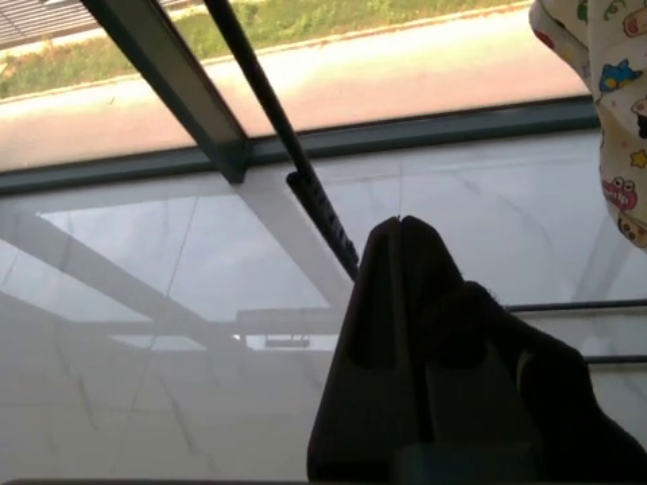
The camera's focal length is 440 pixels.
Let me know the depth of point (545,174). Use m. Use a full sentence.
Point (545,174) appears at a camera distance of 1.030 m.
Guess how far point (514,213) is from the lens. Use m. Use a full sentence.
The z-distance from the camera to point (514,213) is 1.015 m.
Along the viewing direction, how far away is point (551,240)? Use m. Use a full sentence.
As far as I can tell, point (551,240) is 0.961 m from the camera.
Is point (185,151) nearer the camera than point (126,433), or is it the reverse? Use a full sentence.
Between point (185,151) and point (126,433), the lens is nearest to point (126,433).
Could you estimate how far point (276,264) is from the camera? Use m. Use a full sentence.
The depth of point (276,264) is 1.134 m.
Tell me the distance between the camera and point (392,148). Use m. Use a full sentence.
Looking through the camera, point (392,148) is about 1.189 m away.
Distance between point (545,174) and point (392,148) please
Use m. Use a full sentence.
Point (545,174) and point (392,148) sit about 0.397 m from each other.
